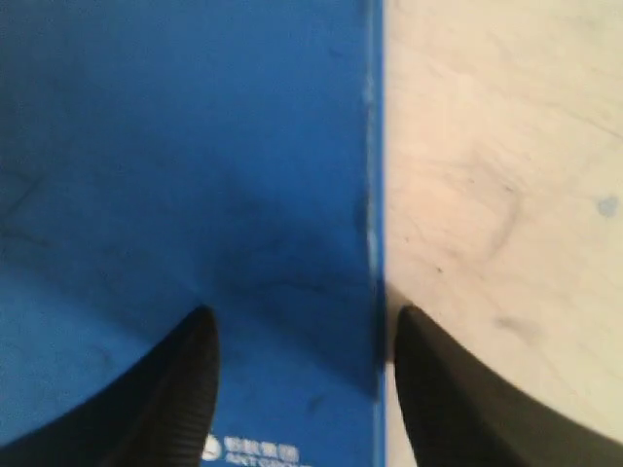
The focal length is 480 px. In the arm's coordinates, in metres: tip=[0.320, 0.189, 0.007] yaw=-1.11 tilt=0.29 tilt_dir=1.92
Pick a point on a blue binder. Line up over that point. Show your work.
Blue binder: pixel (242, 272)
Spot straight below the gripper: (308, 338)
Offset right in the image ~ -0.017 m
Offset up in the image ~ 0.016 m
Image right, in the arm's axes = (cos(yaw), sin(yaw)) = (cos(-1.11), sin(-1.11)) = (0.445, -0.896)
Image up, in the arm's axes = (-sin(yaw), cos(yaw)) = (0.896, 0.445)
Move = offset right * image right + offset up * image up = -0.017 * (0.445, -0.896) + 0.016 * (0.896, 0.445) = (0.007, 0.022) m
Target = tip + move = (0.320, 0.189) + (0.007, 0.022) = (0.327, 0.211) m
Distance to move = sqrt(0.007**2 + 0.022**2) = 0.023 m
Lined up already (within 0.02 m)? 0.023 >= 0.02, so no
